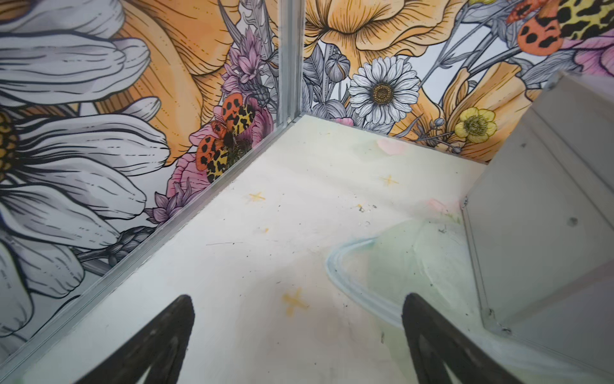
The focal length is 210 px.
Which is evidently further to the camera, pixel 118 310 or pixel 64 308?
pixel 64 308

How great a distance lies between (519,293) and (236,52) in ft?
1.388

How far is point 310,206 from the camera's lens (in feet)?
0.973

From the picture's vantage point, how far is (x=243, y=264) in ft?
0.764

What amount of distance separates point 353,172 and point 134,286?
0.309 metres

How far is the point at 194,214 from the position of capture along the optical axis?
27.7 centimetres

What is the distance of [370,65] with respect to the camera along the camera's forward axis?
41.8 centimetres

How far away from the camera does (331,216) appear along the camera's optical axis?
0.286 metres

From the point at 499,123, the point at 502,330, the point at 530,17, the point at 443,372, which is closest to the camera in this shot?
the point at 443,372

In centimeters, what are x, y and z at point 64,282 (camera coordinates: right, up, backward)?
(-24.2, -9.2, -21.9)

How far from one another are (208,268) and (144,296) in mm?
59

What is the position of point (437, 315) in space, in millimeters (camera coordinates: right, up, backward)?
(48, -42, -76)

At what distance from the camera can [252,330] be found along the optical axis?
18.9 cm

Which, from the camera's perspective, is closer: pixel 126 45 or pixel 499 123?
pixel 126 45

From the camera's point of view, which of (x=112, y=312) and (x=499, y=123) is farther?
(x=499, y=123)

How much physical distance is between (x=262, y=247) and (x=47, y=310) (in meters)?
0.217

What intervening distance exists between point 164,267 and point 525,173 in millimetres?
362

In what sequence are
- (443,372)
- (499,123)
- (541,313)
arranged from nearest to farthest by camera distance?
1. (443,372)
2. (541,313)
3. (499,123)

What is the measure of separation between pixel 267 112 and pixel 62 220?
35.7 cm

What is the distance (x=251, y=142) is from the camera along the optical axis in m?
0.454

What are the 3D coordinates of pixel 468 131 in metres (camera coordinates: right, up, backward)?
(0.313, 0.096, -0.403)

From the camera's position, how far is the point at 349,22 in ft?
1.294

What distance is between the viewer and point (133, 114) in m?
0.232
